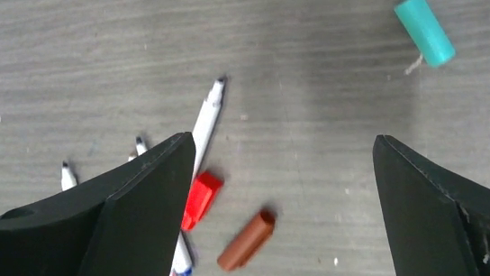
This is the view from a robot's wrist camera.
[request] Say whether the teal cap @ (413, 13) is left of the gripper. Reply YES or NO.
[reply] NO.
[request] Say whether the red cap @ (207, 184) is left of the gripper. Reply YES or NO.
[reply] YES.
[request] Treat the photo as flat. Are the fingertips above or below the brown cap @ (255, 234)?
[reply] Above.
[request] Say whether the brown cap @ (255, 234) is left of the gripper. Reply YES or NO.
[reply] YES.
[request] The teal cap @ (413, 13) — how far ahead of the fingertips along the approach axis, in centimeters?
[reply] 4.6 cm.
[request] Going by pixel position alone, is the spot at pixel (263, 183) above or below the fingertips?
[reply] Below.
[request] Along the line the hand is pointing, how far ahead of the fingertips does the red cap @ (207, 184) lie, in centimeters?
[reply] 1.5 cm.
